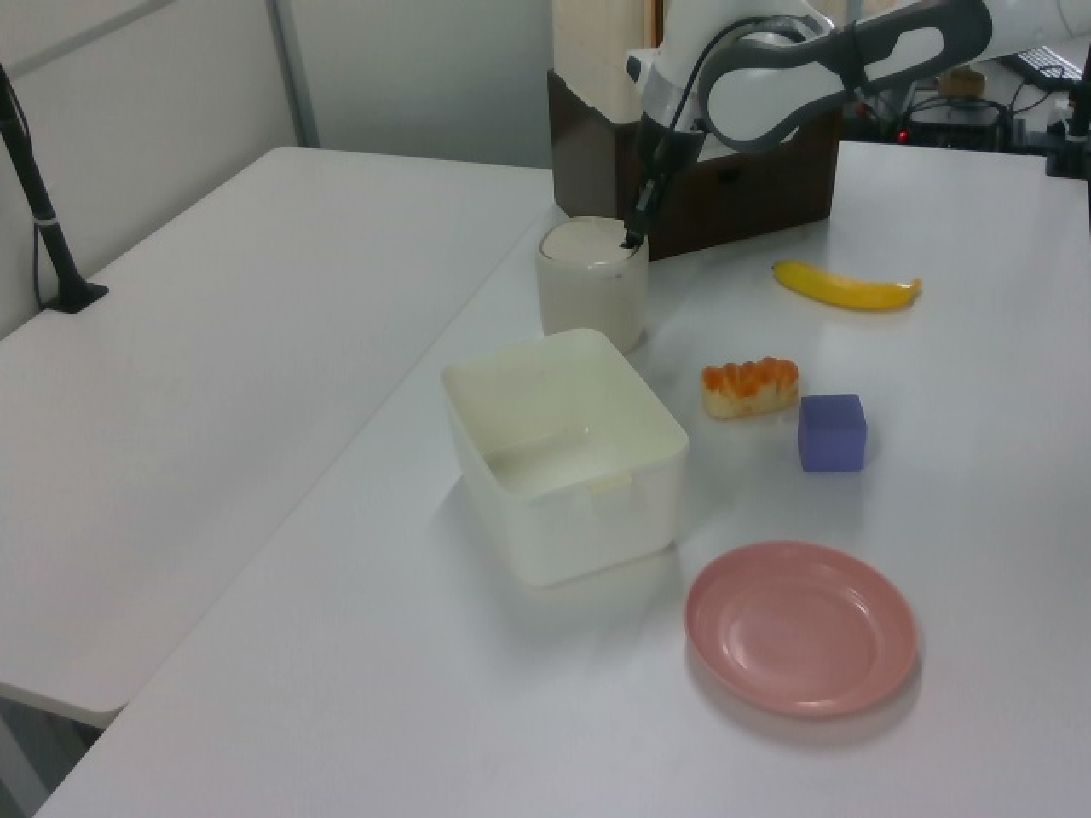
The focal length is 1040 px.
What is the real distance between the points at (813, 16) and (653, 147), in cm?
21.0
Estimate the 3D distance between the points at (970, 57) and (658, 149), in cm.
34.5
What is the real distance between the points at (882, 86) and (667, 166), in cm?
28.5
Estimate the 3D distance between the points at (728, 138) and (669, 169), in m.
0.165
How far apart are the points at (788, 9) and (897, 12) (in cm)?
14.5
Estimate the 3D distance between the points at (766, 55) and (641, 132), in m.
0.225
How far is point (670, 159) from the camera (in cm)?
112.8
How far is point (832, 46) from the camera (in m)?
0.895
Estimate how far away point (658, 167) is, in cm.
113.8
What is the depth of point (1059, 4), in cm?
83.5
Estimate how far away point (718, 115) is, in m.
0.961
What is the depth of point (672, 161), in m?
1.130
